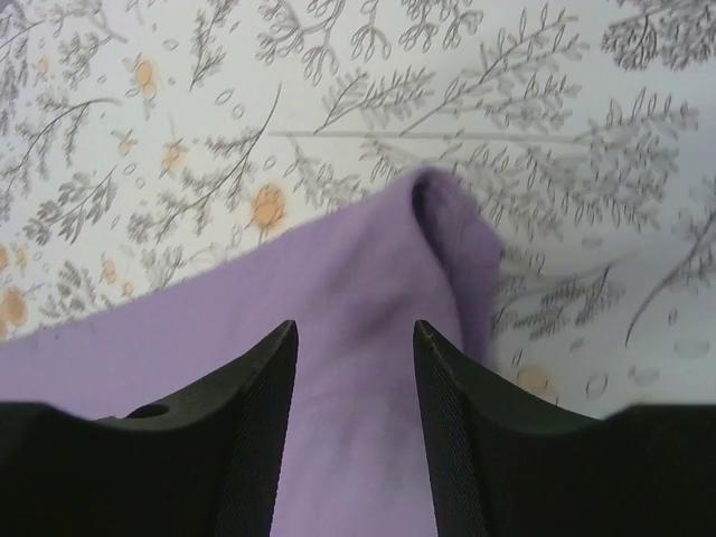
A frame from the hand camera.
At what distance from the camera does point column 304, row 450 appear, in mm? 215
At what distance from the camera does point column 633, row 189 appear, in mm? 139
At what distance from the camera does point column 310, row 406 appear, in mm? 210
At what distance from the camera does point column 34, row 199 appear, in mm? 294
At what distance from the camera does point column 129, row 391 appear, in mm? 273
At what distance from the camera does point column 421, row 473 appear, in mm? 188
